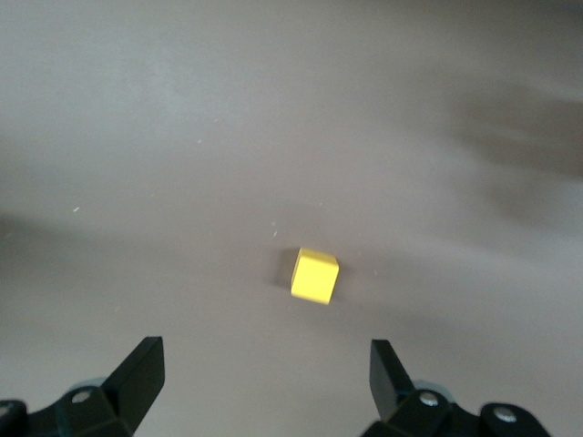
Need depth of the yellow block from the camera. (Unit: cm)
43.1 centimetres
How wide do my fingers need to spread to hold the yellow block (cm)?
5.0 centimetres
